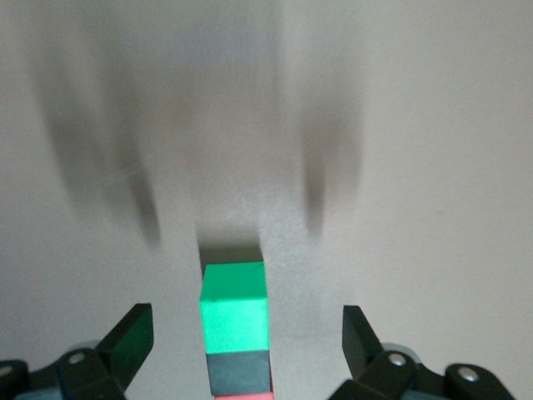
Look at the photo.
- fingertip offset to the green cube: Left: 0.6 cm, up: 1.7 cm and back: 0.9 cm
